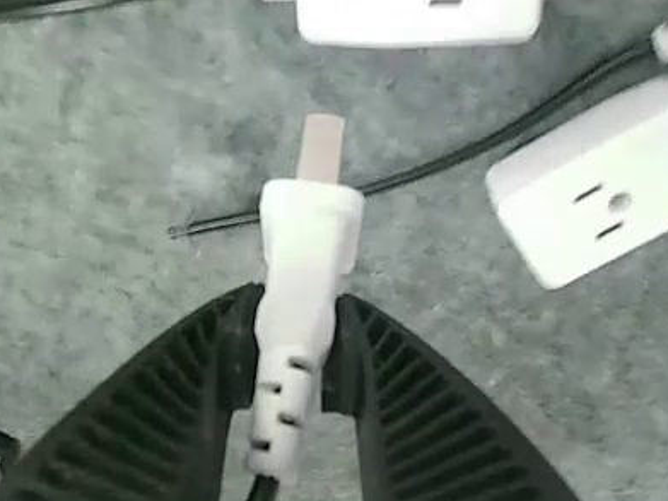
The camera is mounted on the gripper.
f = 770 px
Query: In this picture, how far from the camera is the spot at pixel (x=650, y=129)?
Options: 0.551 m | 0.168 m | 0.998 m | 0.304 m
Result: 0.168 m
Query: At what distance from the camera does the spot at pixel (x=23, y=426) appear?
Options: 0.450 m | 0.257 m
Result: 0.257 m
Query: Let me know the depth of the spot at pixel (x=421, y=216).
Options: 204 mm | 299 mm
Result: 204 mm
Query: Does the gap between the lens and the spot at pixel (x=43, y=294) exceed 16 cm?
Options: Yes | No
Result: Yes
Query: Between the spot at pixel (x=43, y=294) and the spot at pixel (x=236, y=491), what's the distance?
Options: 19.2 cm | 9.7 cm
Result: 9.7 cm
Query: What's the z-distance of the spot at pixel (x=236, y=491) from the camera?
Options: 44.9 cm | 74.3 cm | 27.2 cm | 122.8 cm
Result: 27.2 cm
